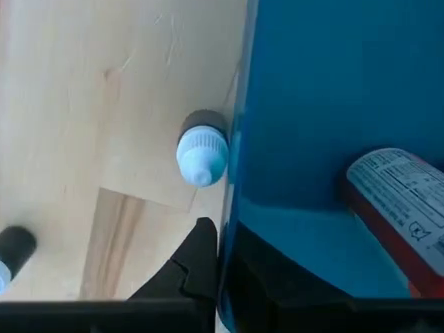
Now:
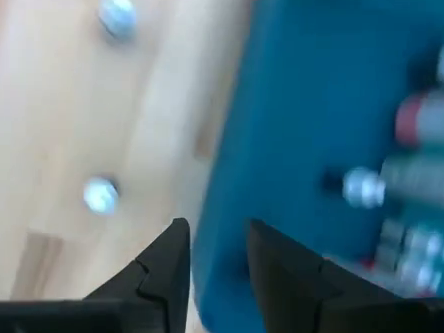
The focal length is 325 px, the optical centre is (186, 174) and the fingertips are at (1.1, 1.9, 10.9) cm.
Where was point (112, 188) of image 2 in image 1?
[217, 134]
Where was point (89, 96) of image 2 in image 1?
out of view
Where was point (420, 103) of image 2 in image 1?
out of view
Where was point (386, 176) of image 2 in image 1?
out of view
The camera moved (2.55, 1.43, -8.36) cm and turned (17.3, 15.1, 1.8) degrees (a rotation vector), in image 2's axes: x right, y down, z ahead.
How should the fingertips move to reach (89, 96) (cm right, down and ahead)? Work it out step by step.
Match in image 1: out of view, so can't triangulate
Estimated depth ≈ 21.0 cm
Right of the camera = (x − centre x) × depth ÷ focal length = (89 − 186) × 21.0 ÷ 325 = -6.3 cm
Down from the camera = (y − centre y) × depth ÷ focal length = (96 − 174) × 21.0 ÷ 325 = -5.0 cm
From the fingertips = (right, down, depth) − fingertips = (-6.3, -5.0, 21.0) − (1.1, 1.9, 10.9) = (-7.4, -6.9, 10.1) cm
Between the fingers? no
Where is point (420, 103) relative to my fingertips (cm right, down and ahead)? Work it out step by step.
Match in image 1: out of view, so can't triangulate
Estimated depth ≈ 23.8 cm
Right of the camera ≈ 17.4 cm
Down from the camera ≈ -5.3 cm
From the fingertips = (right, down, depth) − fingertips = (17.4, -5.3, 23.8) − (1.1, 1.9, 10.9) = (16.3, -7.2, 12.9) cm
Between the fingers? no
